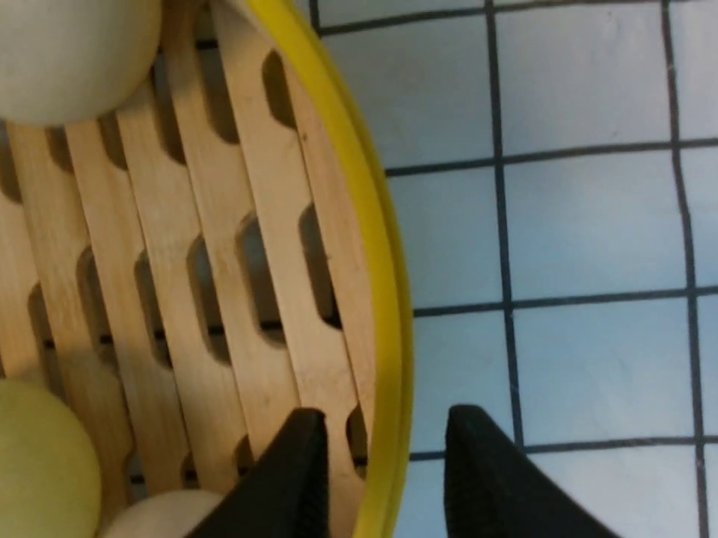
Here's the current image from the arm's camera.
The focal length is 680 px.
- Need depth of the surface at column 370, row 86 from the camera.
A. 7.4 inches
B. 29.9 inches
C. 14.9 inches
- A.
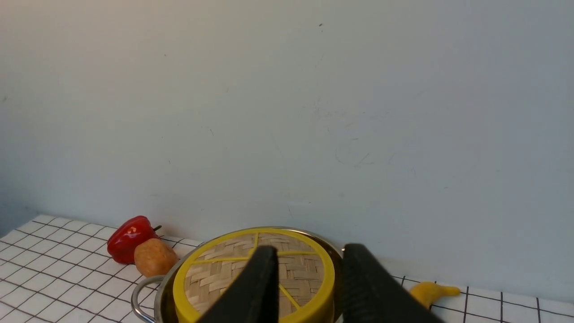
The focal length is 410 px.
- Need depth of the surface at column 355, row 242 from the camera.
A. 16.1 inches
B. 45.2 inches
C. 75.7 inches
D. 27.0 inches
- D.
